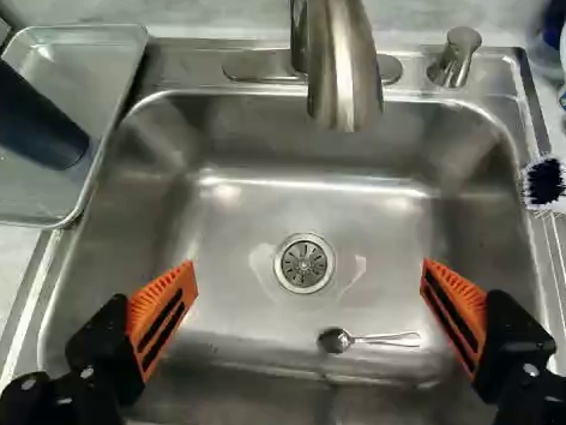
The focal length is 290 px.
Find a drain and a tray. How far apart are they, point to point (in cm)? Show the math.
Drain: at (305, 263), depth ~ 55.9 cm
Tray: at (98, 76), depth ~ 43.8 cm
Offset across the image ~ 44.5 cm
Depth offset = 55.9 - 43.8 = 12.1 cm
Total distance = sqrt(offset across the image**2 + depth offset**2) = sqrt(44.5**2 + 12.1**2) = 46.1 cm
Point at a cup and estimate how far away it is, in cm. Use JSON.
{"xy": [1, 99], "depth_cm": 28.2}
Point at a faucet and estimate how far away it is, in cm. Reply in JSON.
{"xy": [347, 59], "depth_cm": 17.7}
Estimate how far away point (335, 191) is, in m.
0.577
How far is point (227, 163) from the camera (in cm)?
57.3
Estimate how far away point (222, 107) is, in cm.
45.0
